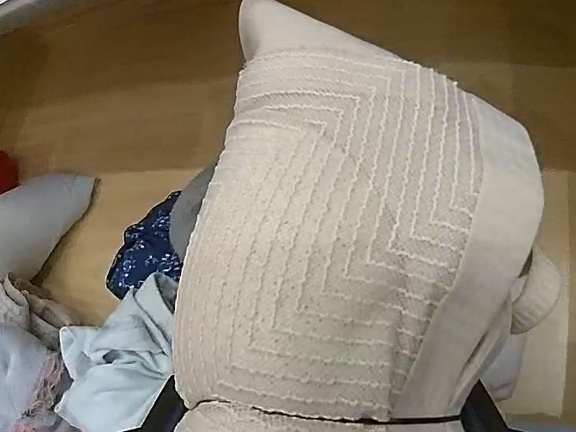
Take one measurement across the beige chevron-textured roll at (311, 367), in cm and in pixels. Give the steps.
Physical size ≈ 5.7 cm
Edges: (174, 342), (468, 396)
Size in the image = √((468 − 174)² + (396 − 342)²) = 299 px
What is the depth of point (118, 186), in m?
0.265
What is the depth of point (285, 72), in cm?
9.3
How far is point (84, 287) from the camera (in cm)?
25.6
